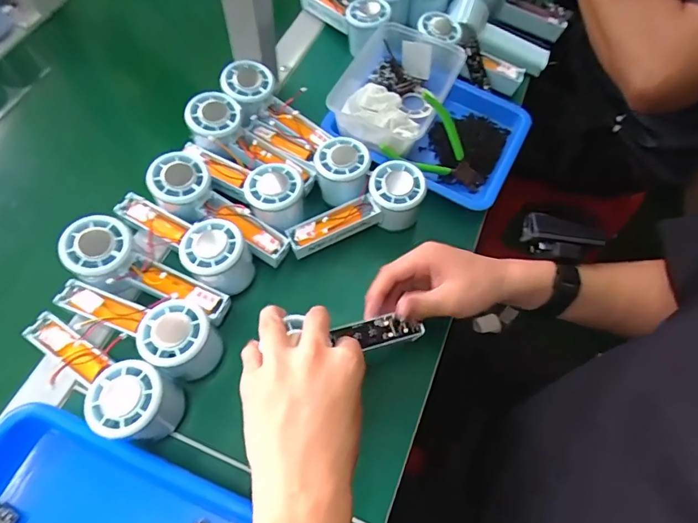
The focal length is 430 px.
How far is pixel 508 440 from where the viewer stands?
391mm

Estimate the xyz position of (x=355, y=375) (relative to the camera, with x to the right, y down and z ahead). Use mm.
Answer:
(4, 72, 273)

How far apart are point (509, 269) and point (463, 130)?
21.3 centimetres

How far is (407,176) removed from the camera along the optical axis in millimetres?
443

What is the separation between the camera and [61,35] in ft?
2.170

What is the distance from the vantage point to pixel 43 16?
1.947 feet

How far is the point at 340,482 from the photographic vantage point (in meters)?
0.252

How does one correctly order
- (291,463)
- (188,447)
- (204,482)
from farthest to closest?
(188,447), (204,482), (291,463)

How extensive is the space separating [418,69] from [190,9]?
75.4 centimetres

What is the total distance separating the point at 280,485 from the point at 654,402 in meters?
0.214

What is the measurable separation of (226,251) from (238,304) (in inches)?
2.82

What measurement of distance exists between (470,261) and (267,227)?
201mm

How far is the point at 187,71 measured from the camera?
4.027 ft

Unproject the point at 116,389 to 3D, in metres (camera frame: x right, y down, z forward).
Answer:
(-0.182, 0.100, 0.337)

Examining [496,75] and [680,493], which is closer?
[680,493]

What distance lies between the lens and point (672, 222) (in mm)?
417

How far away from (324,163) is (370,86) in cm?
14.6

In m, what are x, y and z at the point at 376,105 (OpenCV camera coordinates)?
(0.033, -0.188, 0.520)

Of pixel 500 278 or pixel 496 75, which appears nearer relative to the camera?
pixel 500 278

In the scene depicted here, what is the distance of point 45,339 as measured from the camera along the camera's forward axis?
0.375 meters

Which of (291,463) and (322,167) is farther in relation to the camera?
(322,167)

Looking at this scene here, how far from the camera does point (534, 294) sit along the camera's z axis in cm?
39.8

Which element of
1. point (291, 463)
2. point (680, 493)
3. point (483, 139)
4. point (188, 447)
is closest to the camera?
point (680, 493)
